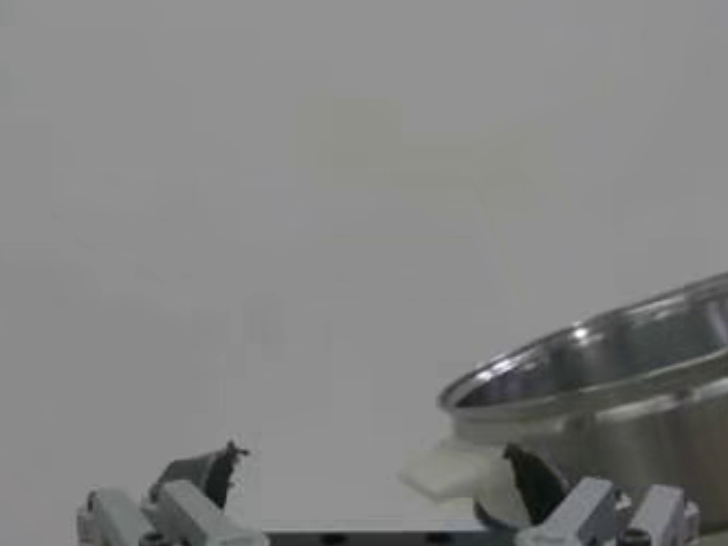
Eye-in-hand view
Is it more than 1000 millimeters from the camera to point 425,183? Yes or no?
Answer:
no
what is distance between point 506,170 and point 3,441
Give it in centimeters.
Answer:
58.9
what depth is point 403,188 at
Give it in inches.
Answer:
30.8
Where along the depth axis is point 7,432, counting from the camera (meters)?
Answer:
0.673
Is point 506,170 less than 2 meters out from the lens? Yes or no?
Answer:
yes
